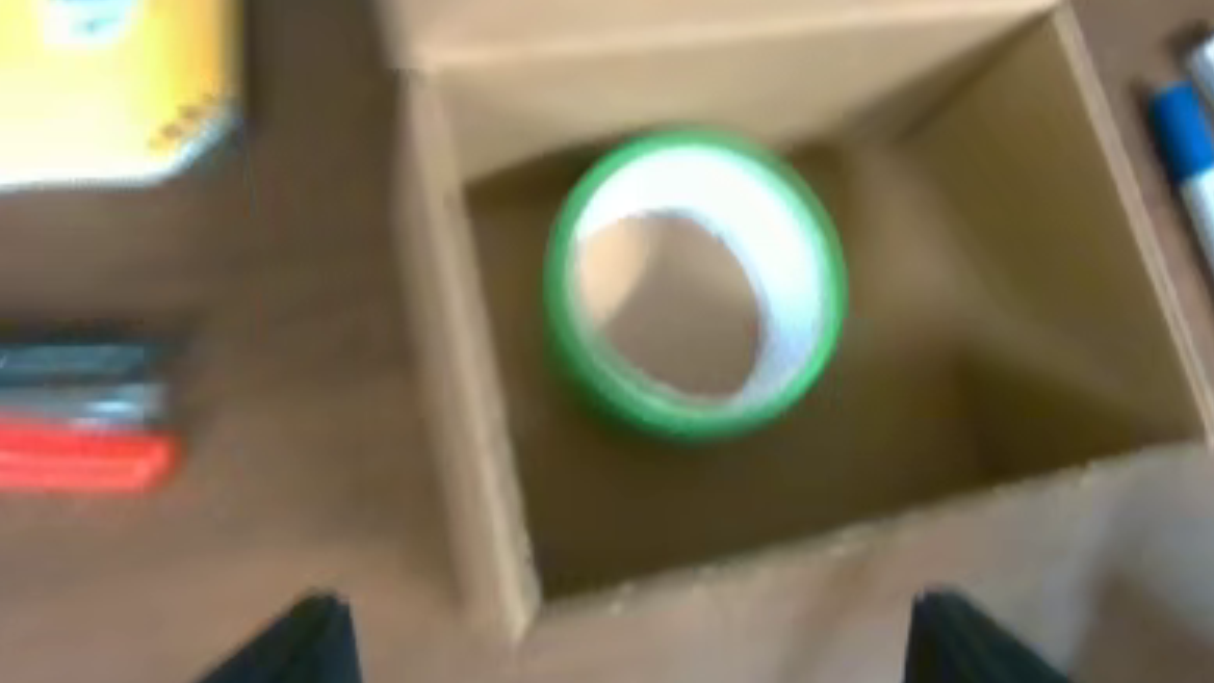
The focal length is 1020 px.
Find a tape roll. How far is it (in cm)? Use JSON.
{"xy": [694, 176], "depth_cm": 32.6}
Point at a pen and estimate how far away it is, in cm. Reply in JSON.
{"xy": [1187, 145], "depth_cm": 40.8}
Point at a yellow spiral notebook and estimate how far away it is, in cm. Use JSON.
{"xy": [85, 95], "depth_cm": 30.3}
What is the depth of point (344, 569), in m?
0.300
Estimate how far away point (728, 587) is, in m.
0.327
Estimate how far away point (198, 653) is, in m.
0.284
